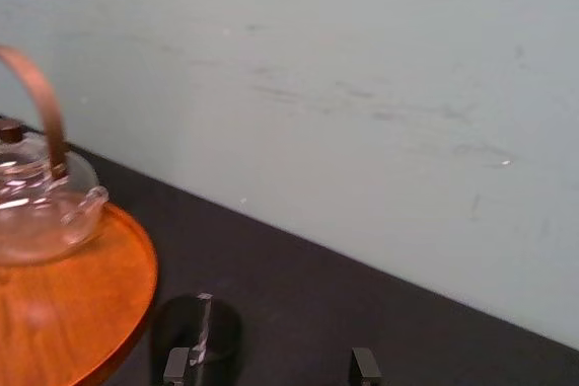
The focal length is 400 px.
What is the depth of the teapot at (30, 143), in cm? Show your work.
Real size ≈ 17.1 cm
Opposite edges: (12, 264), (41, 73)
Apparent size = √((41 − 12)² + (264 − 73)²) = 193 px
Depth = focal length × real size ÷ apparent size = 400 × 17.1 ÷ 193 = 35.4 cm
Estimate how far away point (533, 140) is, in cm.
34.3
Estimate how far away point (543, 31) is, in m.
0.311
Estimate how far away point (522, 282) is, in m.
0.396
